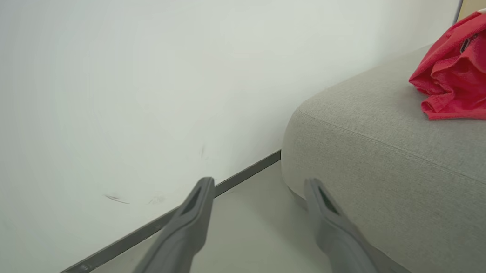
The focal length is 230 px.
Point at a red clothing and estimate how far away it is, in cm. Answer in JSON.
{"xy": [455, 76], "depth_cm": 35.2}
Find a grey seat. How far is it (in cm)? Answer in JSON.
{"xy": [444, 186], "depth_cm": 33.7}
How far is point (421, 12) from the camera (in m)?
1.135
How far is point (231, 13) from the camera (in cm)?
57.4
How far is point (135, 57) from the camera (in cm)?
49.4
